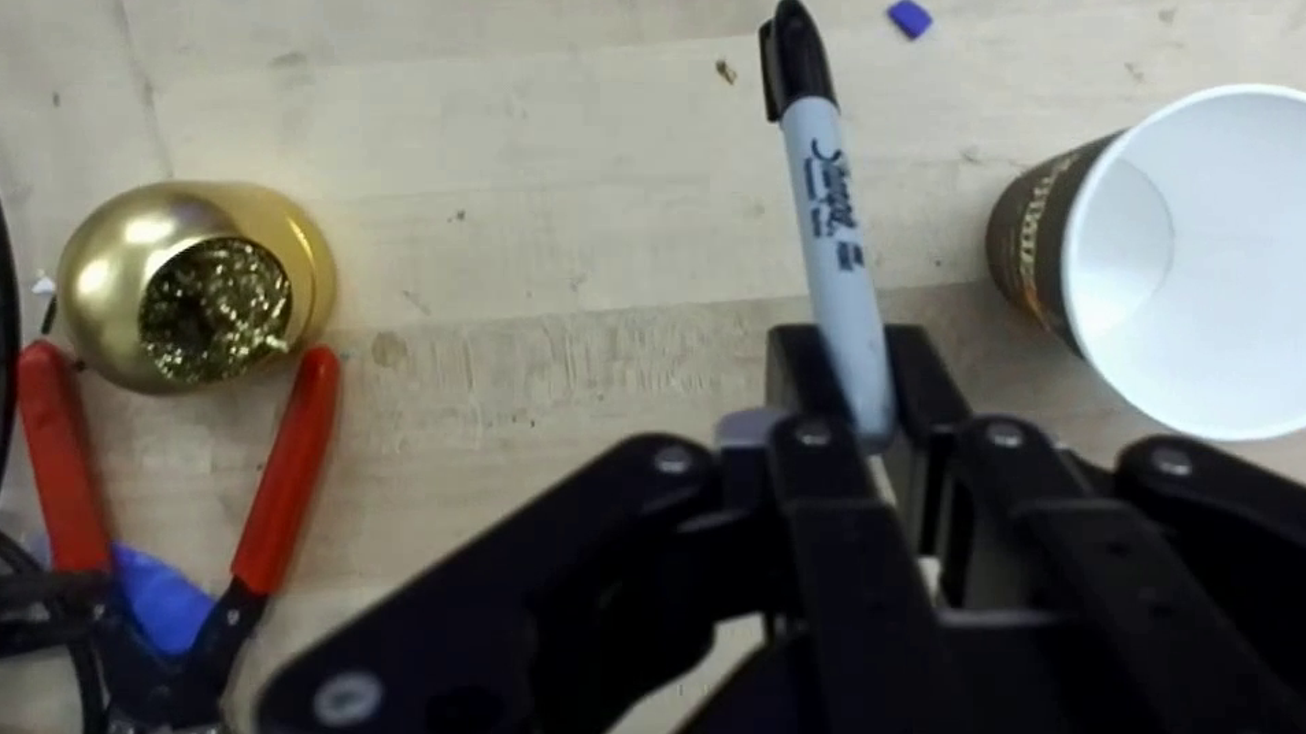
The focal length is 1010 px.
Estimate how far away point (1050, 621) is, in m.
0.096
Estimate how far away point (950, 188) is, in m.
0.354
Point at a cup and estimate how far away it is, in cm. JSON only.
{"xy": [1210, 244], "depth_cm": 32.8}
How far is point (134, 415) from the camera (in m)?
0.358
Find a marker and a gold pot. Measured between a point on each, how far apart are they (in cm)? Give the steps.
Marker: pixel (796, 69), depth ≈ 19.8 cm
Gold pot: pixel (193, 267), depth ≈ 29.5 cm
Offset across the image ≈ 16.9 cm
Depth offset = 29.5 - 19.8 = 9.7 cm
Straight-line distance = √(offset across the image² + depth offset²) = √(16.9² + 9.7²) = 19.5 cm
